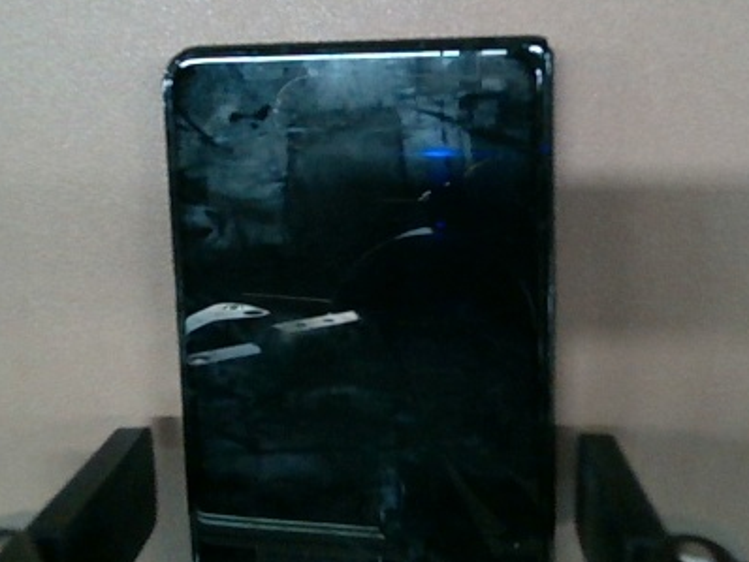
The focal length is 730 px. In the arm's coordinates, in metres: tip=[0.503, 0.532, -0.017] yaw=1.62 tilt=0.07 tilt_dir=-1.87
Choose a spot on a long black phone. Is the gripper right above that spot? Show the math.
Long black phone: at (360, 296)
Spot straight below the gripper: (372, 451)
Error right in the picture ≈ 0.001 m
Error up in the picture ≈ 0.042 m
Picture right, in the arm's axes = (cos(yaw), sin(yaw)) = (cos(1.62), sin(1.62)) = (-0.049, 0.999)
Picture up, in the arm's axes = (-sin(yaw), cos(yaw)) = (-0.999, -0.049)
Move = error right × picture right + error up × picture up = 0.001 × (-0.049, 0.999) + 0.042 × (-0.999, -0.049) = (-0.042, -0.001) m
Goal = tip + move = (0.503, 0.532) + (-0.042, -0.001) = (0.461, 0.531) m
Length of the move = √((-0.042)² + (-0.001)²) = 0.042 m
Lined up (within 0.02 m)? 0.042 ≥ 0.02, so no
